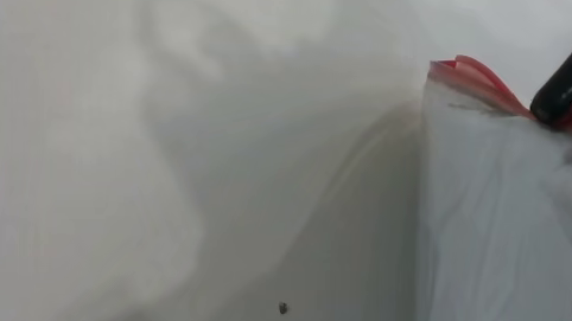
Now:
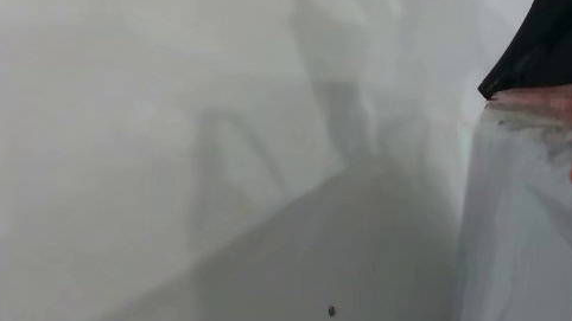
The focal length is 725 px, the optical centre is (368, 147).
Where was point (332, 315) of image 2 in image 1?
[284, 313]
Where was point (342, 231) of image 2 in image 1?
[288, 219]
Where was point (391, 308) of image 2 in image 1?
[347, 297]
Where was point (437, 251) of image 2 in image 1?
[398, 228]
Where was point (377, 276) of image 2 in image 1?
[331, 264]
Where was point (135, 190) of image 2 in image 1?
[36, 200]
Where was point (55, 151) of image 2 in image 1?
out of view
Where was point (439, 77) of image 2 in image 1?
[394, 33]
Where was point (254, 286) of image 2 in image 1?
[186, 293]
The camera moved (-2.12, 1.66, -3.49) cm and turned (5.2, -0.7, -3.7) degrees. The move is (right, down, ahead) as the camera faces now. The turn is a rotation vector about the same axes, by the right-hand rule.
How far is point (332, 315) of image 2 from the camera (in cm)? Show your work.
In image 1: (284, 313)
Lens distortion: small
Corrected for the turn = (284, 313) rotated by (-5.2, 0.7, 3.7) degrees = (278, 378)
Shift in y = 378 - 315 = 63 px
Pixels from centre = 378 - 147 = 231 px
Depth = (focal length × move down - pixels from centre × move ahead) / shift = (725 × 1.66 - 231 × (-3.49)) / 63 = (1203.5 - (-806.19)) / 63 = 2009.69 / 63 = 31.9 cm
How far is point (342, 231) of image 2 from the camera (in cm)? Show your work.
In image 1: (288, 219)
Lens distortion: small
Corrected for the turn = (288, 219) rotated by (-5.2, 0.7, 3.7) degrees = (289, 281)
Shift in x = 289 - 342 = -53 px
Pixels from centre = 289 - 368 = -79 px
Depth = (focal length × move right - pixels from centre × move ahead) / shift = (725 × (-2.12) - (-79) × (-3.49)) / (-53) = (-1537 - 275.71) / (-53) = -1812.71 / (-53) = 34.2 cm
